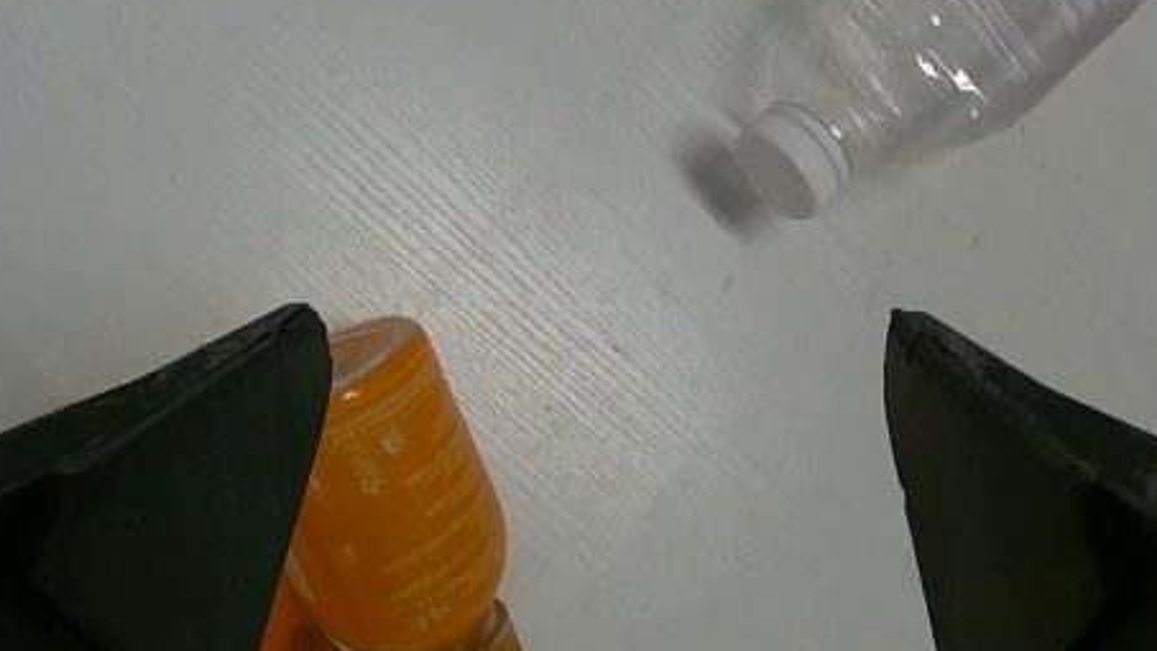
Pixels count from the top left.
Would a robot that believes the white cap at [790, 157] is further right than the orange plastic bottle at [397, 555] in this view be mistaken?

no

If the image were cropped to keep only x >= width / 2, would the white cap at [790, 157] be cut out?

no

